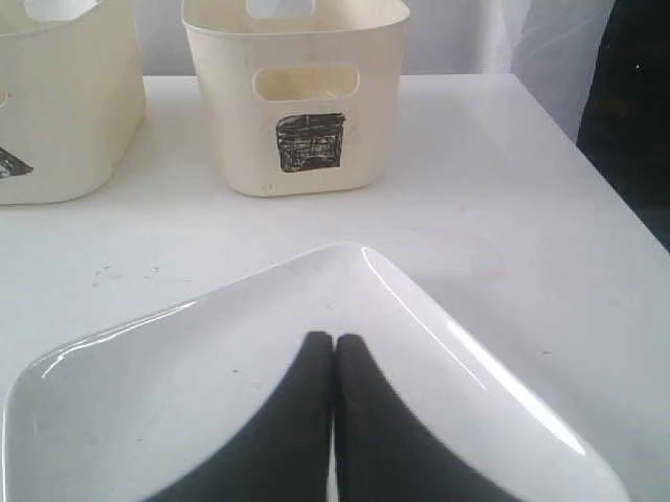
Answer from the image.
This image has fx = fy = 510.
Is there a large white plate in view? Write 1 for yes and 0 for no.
1

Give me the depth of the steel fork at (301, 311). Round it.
No steel fork in view

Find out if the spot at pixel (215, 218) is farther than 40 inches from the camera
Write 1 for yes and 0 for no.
0

